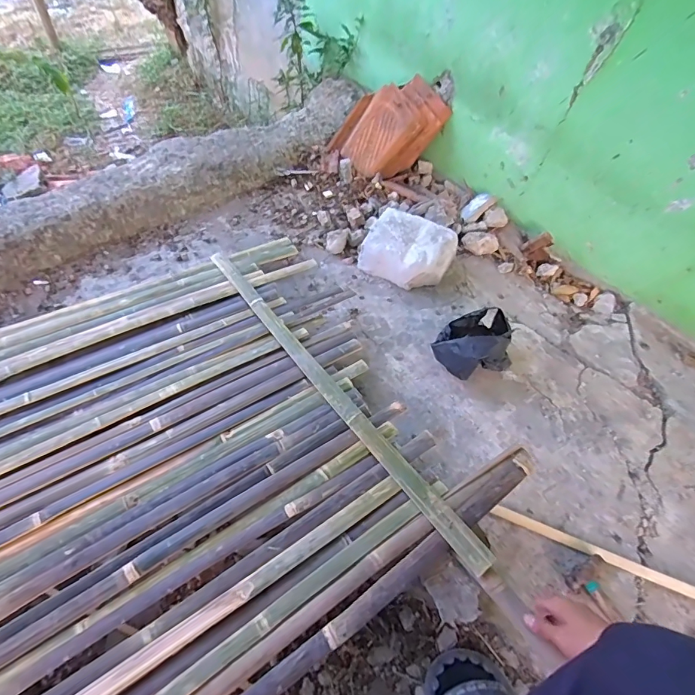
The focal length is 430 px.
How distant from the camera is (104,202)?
46.53 inches

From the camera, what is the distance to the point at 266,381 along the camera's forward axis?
2.873ft

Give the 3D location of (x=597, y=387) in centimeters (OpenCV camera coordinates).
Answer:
(59.1, 9.4, 101.3)

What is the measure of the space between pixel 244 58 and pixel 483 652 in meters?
2.706

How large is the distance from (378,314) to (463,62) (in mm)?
836

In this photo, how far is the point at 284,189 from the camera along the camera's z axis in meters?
1.438

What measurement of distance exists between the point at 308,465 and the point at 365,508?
122 millimetres

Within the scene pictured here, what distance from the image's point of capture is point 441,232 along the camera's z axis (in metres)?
1.206

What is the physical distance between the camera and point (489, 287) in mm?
1219

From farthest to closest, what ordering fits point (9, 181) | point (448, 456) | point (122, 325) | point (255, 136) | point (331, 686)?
point (9, 181)
point (255, 136)
point (122, 325)
point (448, 456)
point (331, 686)

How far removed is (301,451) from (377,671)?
351mm

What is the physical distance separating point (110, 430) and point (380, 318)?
0.652 meters

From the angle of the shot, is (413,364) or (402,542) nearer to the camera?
(402,542)

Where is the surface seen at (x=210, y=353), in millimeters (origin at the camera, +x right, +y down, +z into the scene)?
(-297, 12, 928)

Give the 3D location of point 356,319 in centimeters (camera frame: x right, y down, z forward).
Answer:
(2.4, -7.3, 110.0)

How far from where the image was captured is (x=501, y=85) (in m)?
1.226

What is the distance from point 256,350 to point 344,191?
0.757 m

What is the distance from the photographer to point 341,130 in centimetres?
153.2

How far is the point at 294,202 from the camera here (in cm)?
141.3

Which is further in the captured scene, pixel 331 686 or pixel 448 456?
pixel 448 456

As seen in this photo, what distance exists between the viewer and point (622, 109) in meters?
1.034

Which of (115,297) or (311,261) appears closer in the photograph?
(115,297)

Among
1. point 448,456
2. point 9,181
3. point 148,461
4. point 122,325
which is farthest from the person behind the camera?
point 9,181
